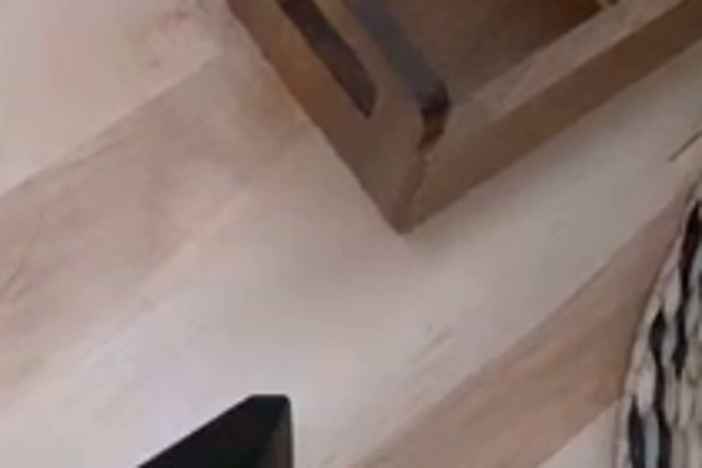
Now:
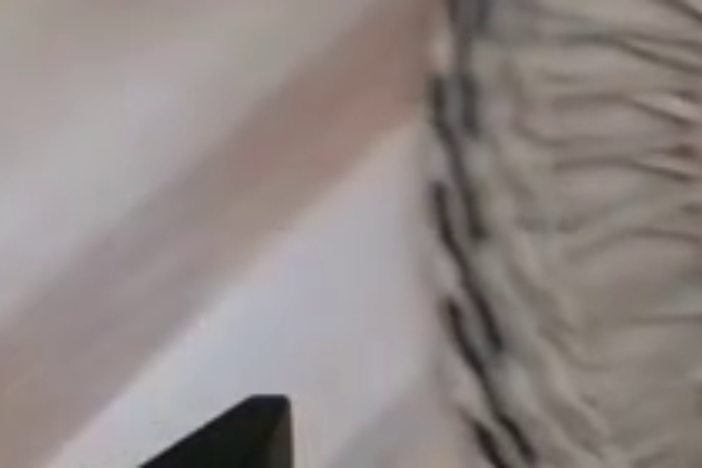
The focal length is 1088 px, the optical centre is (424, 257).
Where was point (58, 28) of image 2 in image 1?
[271, 298]
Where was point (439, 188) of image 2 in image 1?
out of view
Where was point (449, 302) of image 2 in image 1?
out of view
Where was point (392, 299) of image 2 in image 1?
out of view
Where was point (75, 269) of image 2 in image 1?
out of view
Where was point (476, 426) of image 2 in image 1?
out of view
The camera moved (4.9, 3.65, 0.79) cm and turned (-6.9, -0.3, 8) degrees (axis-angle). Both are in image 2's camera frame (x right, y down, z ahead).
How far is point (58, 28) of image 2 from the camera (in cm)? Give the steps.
Same point in image 1: (271, 298)
Lens distortion: small
Corrected for the turn = (271, 298) rotated by (6.9, 0.3, -8) degrees = (275, 188)
Parallax in x = 275 - 58 = 217 px
Pixels from centre = 275 - 424 = -149 px
Depth = (focal length * move right - pixels from centre * move ahead) / parallax = (1088 * 4.9 - (-149) * 0.79) / 217 = (5331.2 - (-117.71)) / 217 = 5448.91 / 217 = 25.1 cm
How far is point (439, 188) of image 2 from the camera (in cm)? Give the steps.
Same point in image 1: out of view, so can't triangulate
Depth by eye ~ 24.6 cm
